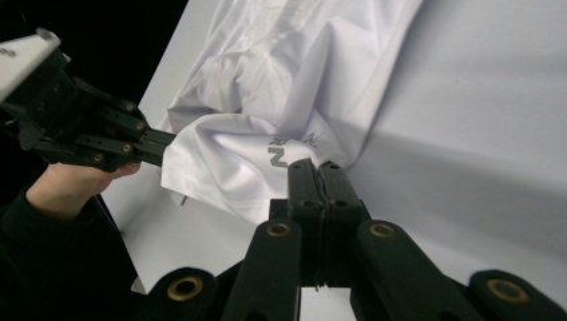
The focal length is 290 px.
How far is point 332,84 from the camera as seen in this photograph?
0.220m

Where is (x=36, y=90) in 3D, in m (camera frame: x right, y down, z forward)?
(-0.170, -0.049, 0.200)

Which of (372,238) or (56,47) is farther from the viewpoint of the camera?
(56,47)

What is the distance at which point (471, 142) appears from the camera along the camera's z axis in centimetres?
13.8

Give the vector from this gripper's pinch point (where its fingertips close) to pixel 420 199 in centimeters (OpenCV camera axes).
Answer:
(6.0, 1.3, 3.3)

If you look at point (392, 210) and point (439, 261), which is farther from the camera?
point (392, 210)

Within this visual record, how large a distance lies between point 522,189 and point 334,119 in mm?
114

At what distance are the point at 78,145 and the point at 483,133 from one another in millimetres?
271

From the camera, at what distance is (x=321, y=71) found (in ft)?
0.695

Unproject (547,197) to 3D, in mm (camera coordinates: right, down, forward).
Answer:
(102, 14, 112)

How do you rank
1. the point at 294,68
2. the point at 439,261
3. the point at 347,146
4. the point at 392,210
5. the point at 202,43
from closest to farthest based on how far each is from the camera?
the point at 439,261 → the point at 392,210 → the point at 347,146 → the point at 294,68 → the point at 202,43

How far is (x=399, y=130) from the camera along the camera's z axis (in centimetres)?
16.7

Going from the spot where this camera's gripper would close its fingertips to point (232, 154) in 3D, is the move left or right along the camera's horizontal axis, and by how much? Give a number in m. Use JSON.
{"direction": "left", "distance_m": 0.039}

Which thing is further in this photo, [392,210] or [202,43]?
[202,43]

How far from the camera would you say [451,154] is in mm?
142

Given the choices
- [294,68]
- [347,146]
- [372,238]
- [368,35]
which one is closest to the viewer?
[372,238]

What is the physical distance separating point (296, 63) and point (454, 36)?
0.124 metres

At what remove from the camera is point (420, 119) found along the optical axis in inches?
6.31

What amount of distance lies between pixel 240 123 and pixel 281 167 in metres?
0.049

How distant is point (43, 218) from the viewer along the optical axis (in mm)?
301

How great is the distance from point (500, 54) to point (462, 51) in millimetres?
19

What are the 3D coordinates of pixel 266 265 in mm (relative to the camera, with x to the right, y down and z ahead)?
(-3, 21, 58)

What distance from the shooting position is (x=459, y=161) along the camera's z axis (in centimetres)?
13.9

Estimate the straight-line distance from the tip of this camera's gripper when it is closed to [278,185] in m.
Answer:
0.033

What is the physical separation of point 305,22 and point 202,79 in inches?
5.21

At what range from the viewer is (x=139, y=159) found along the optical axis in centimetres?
23.4

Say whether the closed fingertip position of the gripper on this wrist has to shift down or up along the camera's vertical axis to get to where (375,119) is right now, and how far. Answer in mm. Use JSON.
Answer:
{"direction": "up", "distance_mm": 32}
